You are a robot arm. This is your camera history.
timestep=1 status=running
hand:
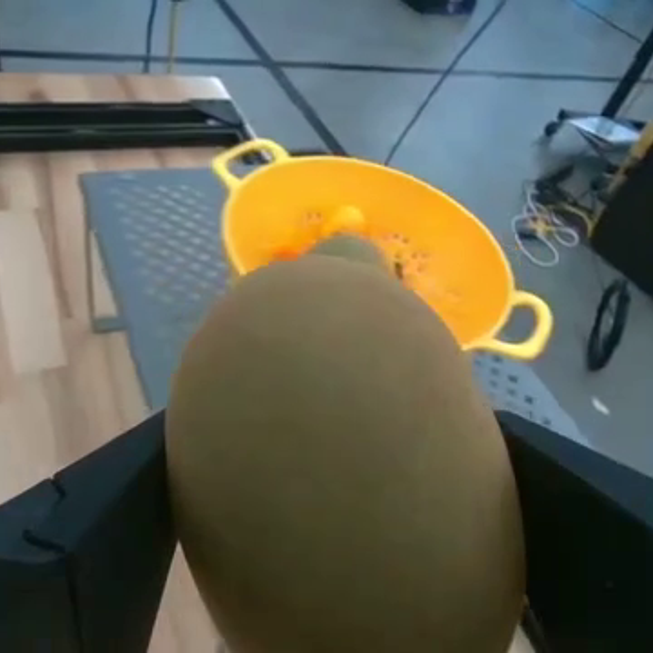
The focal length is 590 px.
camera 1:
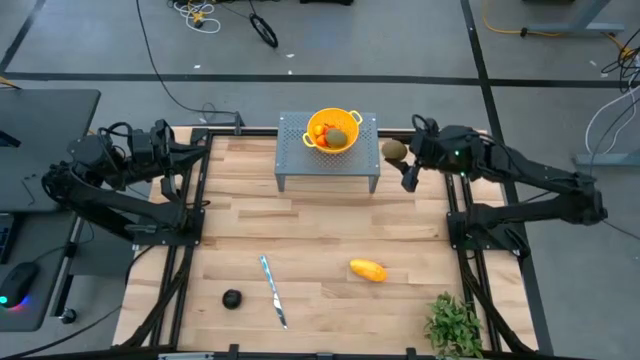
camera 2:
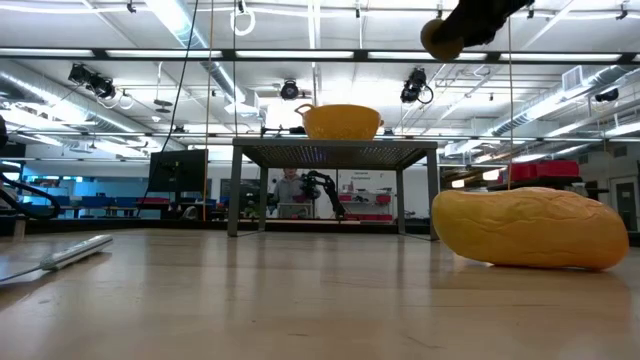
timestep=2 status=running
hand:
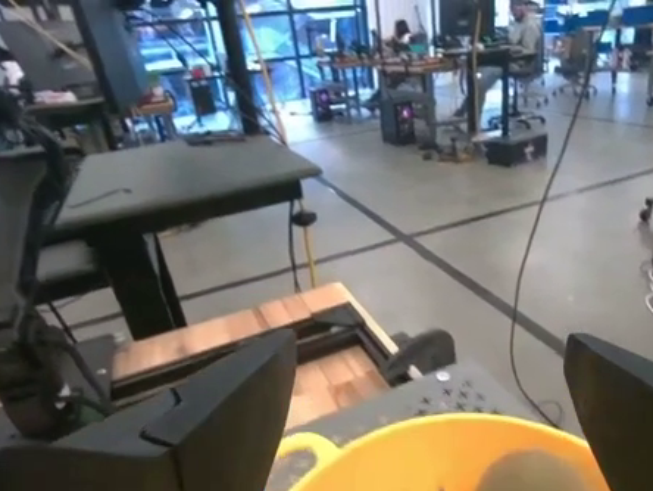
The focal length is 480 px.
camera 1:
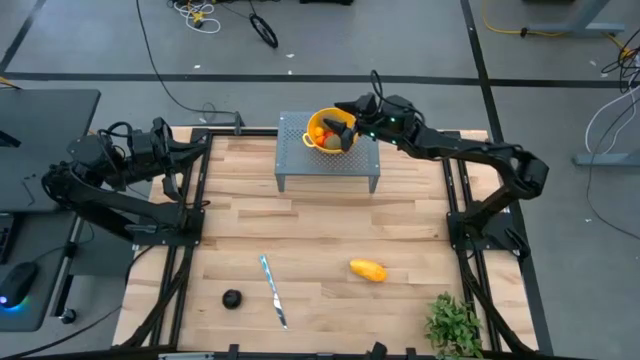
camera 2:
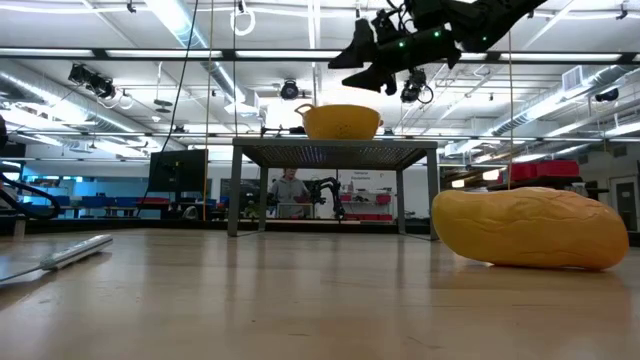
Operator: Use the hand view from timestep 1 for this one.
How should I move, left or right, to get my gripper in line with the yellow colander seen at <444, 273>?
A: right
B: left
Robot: A
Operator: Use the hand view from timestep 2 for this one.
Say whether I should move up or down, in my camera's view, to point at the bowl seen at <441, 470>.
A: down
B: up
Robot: A
